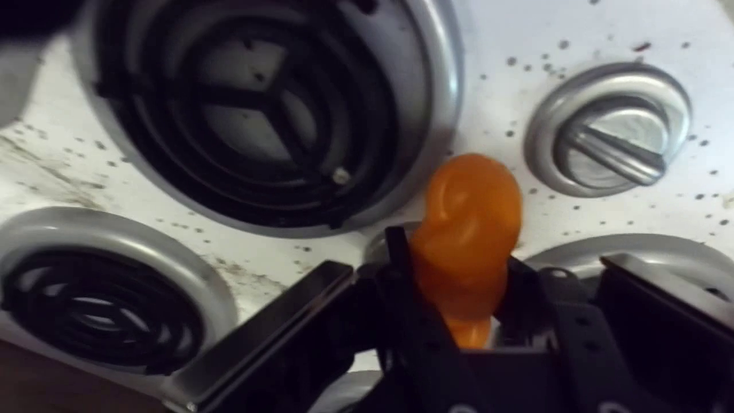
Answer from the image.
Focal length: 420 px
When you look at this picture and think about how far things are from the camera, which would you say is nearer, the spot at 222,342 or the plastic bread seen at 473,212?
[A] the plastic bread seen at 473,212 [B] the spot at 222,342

B

